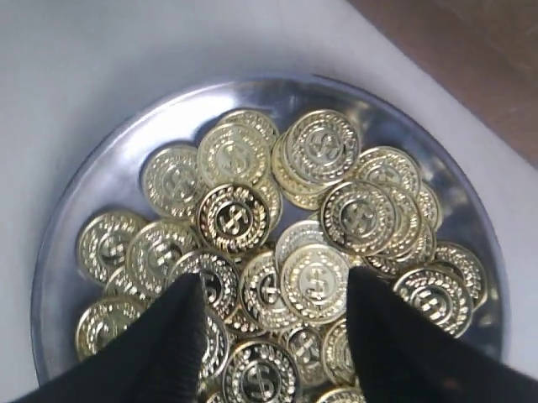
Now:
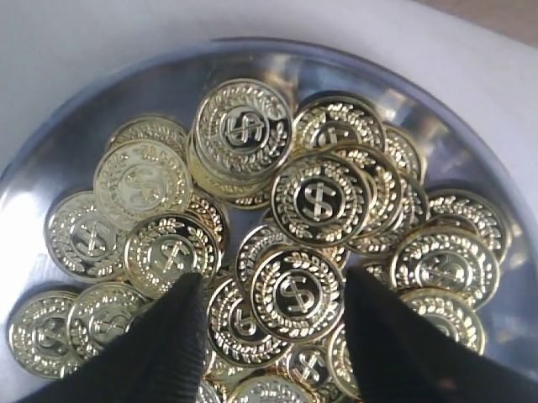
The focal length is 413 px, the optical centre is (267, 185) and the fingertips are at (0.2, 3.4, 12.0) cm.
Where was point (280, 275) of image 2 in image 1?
[309, 264]
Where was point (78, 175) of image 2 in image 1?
[191, 132]
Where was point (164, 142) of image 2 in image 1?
[262, 133]
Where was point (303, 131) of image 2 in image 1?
[364, 164]
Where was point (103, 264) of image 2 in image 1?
[178, 206]
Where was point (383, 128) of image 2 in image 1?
[421, 183]
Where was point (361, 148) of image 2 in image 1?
[401, 190]
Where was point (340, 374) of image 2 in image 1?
[329, 360]
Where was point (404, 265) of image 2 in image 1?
[404, 288]
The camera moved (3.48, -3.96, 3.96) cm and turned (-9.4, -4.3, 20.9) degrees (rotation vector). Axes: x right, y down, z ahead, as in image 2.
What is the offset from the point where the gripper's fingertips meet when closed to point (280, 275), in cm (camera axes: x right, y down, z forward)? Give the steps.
In image 1: (309, 264)
Lens distortion: small
Corrected for the turn = (309, 264) rotated by (9.4, 4.3, -20.9) degrees = (352, 172)
Disparity in y = 172 − 275 = -103 px
Pixels from centre = 172 − 185 = -13 px
Depth = (focal length × move down − pixels from centre × move ahead) ÷ disparity = (413 × (-3.96) − (-13) × 3.96) ÷ (-103) = (-1635.48 − (-51.48)) ÷ (-103) = -1584 ÷ (-103) = 15.4 cm
Right of the camera = (x − centre x) × depth ÷ focal length = (280 − 267) × 15.4 ÷ 413 = 0.5 cm
Down from the camera = (y − centre y) × depth ÷ focal length = (275 − 185) × 15.4 ÷ 413 = 3.4 cm
Offset = (right, down, depth) − fingertips = (0.5, 3.4, 15.4) − (0.2, 3.4, 12.0) = (0.3, 0.0, 3.4) cm
Between the fingers? no
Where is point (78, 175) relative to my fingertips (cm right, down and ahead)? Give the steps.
In image 1: (191, 132)
Lens distortion: small
Corrected for the turn = (191, 132) rotated by (9.4, 4.3, -20.9) degrees = (194, 90)
Disparity in x = 194 − 78 = 116 px
Pixels from centre = 194 − 267 = -73 px
Depth = (focal length × move right − pixels from centre × move ahead) ÷ disparity = (413 × 3.48 − (-73) × 3.96) ÷ 116 = (1437.24 − (-289.08)) ÷ 116 = 1726.32 ÷ 116 = 14.9 cm
Right of the camera = (x − centre x) × depth ÷ focal length = (78 − 267) × 14.9 ÷ 413 = -6.8 cm
Down from the camera = (y − centre y) × depth ÷ focal length = (175 − 185) × 14.9 ÷ 413 = -0.4 cm
Offset = (right, down, depth) − fingertips = (-6.8, -0.4, 14.9) − (0.2, 3.4, 12.0) = (-7.0, -3.8, 2.9) cm
Between the fingers? no
